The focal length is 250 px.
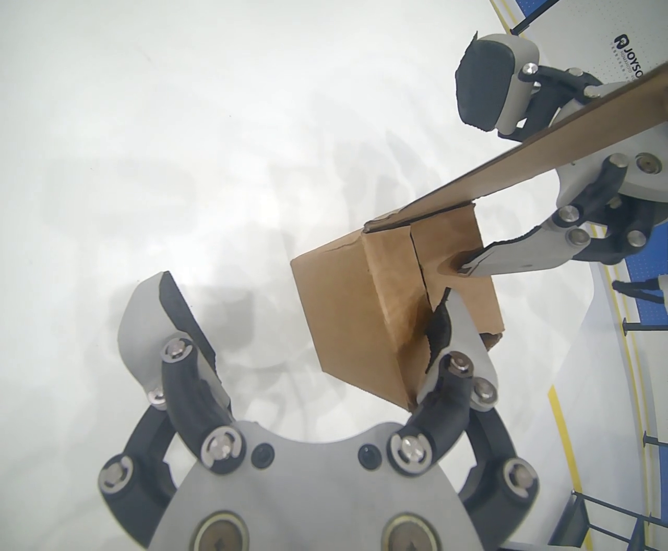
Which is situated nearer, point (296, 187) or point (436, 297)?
point (436, 297)

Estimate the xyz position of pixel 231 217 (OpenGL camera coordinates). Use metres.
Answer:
(-0.054, 0.038, -0.152)

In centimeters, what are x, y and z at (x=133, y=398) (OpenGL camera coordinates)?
(-9.3, -6.0, -12.0)

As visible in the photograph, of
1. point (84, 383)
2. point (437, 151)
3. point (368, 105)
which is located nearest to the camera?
point (84, 383)

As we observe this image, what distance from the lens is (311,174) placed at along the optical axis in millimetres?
181

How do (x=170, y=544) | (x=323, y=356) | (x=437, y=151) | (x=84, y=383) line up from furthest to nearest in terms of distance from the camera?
(x=437, y=151) → (x=323, y=356) → (x=84, y=383) → (x=170, y=544)

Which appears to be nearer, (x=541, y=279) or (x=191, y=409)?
(x=191, y=409)

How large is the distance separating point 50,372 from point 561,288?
55.6 cm

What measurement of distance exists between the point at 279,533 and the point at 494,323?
0.420 ft

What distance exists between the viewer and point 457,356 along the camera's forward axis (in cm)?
8.4

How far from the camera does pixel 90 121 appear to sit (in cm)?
12.2

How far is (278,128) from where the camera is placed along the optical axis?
17.2 cm

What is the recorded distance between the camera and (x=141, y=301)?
8.5 cm

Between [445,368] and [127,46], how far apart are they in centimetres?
23.3

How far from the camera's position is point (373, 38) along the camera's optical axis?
226 millimetres

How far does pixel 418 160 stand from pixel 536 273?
24.3 cm

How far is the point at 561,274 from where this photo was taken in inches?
14.35

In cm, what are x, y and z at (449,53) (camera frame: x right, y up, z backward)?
(15.8, 27.6, -28.5)

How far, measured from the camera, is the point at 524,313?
11.87 inches

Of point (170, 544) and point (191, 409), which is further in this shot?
point (191, 409)

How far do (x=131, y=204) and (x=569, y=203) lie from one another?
0.217 m

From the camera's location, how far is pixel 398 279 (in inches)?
4.47

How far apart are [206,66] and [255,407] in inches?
8.57
